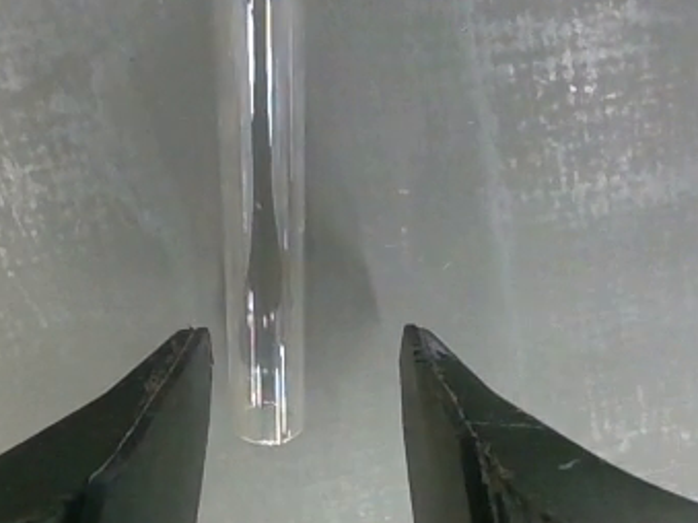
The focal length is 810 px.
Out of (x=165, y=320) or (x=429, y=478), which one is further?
(x=165, y=320)

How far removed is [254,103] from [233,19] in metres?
0.015

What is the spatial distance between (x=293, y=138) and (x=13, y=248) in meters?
0.058

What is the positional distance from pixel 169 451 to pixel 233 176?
6.2cm

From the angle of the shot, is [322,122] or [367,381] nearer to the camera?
[322,122]

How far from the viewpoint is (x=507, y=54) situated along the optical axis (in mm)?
147

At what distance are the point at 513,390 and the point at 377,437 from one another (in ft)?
0.102

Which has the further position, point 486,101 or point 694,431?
point 694,431

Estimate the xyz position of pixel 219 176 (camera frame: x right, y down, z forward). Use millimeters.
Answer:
(-25, -16, 151)

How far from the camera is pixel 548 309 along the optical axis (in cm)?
16.9

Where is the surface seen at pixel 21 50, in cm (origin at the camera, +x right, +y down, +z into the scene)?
(-5.8, -3.7, 13.8)

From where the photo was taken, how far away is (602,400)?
0.588ft

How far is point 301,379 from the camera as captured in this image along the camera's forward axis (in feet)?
0.557

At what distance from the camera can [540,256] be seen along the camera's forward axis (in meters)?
0.164

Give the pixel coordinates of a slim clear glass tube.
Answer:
[254, 122]

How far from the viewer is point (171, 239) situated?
0.507 ft

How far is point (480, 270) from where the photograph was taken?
16.4cm

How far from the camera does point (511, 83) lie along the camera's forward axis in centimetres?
15.0
